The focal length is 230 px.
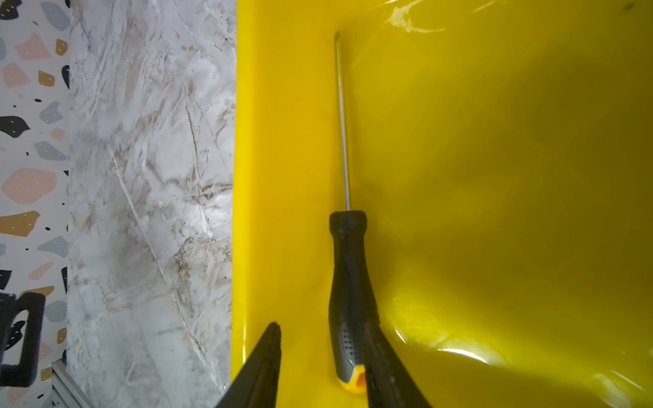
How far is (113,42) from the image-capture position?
29.4 cm

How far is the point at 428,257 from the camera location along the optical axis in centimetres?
12.2

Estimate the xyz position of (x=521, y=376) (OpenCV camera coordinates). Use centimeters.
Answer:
(8.7, 7.2, 10.5)

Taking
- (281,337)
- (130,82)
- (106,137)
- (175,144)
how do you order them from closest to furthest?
(281,337) → (175,144) → (130,82) → (106,137)

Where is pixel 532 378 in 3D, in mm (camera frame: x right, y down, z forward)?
(90, 72, 104)

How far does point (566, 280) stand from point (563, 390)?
4.3 cm

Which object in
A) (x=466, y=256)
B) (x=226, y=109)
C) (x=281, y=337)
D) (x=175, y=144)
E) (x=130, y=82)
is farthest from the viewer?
(x=130, y=82)

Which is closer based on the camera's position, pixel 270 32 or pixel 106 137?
pixel 270 32

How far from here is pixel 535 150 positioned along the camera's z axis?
0.332ft

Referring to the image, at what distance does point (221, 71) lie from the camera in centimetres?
20.0

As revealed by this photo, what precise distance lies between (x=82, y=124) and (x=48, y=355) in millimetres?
412

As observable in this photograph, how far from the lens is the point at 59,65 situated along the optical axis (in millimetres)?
404

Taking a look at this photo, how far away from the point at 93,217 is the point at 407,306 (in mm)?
441

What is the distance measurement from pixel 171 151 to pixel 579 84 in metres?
0.30

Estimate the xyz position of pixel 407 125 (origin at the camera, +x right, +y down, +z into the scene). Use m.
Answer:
(0.043, -0.039, 0.123)

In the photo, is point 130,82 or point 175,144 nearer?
point 175,144

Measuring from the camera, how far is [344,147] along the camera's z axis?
0.437 ft

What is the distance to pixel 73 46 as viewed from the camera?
1.179ft

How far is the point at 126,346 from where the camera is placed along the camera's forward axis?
29.1 cm

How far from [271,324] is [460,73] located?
13.6 cm

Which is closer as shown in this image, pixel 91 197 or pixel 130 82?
pixel 130 82

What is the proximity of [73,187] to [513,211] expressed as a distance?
0.56m

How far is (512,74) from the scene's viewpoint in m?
0.10
